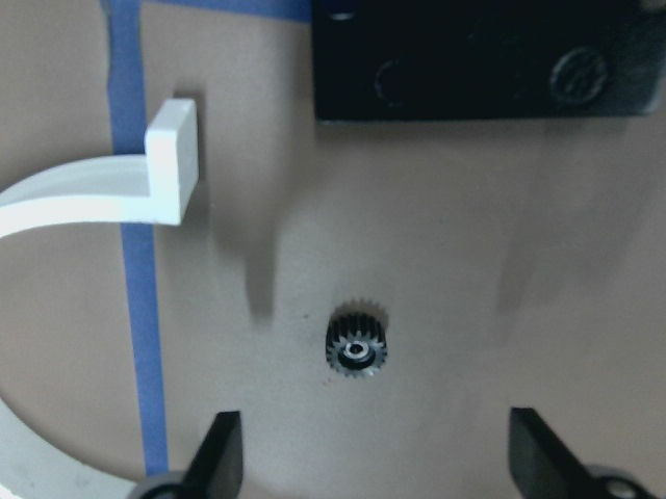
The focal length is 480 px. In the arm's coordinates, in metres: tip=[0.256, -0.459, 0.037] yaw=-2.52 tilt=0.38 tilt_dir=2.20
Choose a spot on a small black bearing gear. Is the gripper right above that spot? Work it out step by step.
Small black bearing gear: at (355, 337)
Going straight down, the gripper lands at: (366, 358)
Offset right in the image ≈ -0.005 m
Offset up in the image ≈ 0.011 m
Image right, in the arm's axes = (cos(yaw), sin(yaw)) = (cos(-2.52), sin(-2.52)) = (-0.813, -0.582)
Image up, in the arm's axes = (-sin(yaw), cos(yaw)) = (0.582, -0.813)
Move = offset right · image right + offset up · image up = -0.005 · (-0.813, -0.582) + 0.011 · (0.582, -0.813) = (0.010, -0.006) m
New position = tip + move = (0.256, -0.459) + (0.010, -0.006) = (0.266, -0.465) m
Length of the move = √(0.010² + (-0.006)²) = 0.012 m
Lined up (within 0.02 m)? 0.012 < 0.02, so yes
